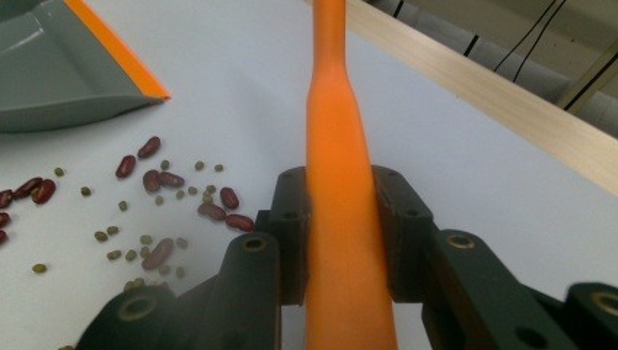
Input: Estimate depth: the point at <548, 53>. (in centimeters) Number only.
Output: 104.3
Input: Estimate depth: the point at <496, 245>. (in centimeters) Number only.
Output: 17.5
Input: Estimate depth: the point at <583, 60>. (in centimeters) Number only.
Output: 100.4
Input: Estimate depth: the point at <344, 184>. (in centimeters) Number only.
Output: 7.5
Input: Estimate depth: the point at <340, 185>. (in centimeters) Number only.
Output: 7.5
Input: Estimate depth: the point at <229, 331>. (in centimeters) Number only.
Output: 4.8
